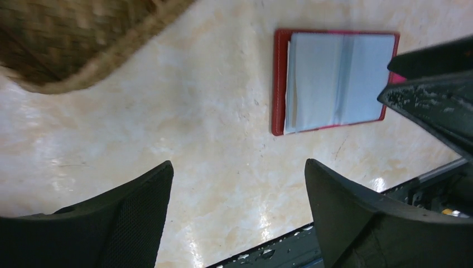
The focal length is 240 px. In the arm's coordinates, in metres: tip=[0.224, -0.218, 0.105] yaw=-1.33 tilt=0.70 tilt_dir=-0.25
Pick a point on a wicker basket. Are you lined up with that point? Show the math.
Wicker basket: at (70, 39)
Spot straight below the gripper: (206, 131)
Gap right in the picture: about -0.097 m
Gap up in the picture: about 0.077 m
Picture right, in the arm's axes = (cos(yaw), sin(yaw)) = (cos(-1.33), sin(-1.33)) = (0.238, -0.971)
Picture up, in the arm's axes = (-sin(yaw), cos(yaw)) = (0.971, 0.238)
Move = gap right * picture right + gap up * picture up = -0.097 * (0.238, -0.971) + 0.077 * (0.971, 0.238) = (0.052, 0.113) m
Goal = tip + move = (0.224, -0.218) + (0.052, 0.113) = (0.276, -0.105) m
Distance to move = sqrt(0.052^2 + 0.113^2) = 0.124 m
Lined up (within 0.02 m)? 0.124 >= 0.02, so no
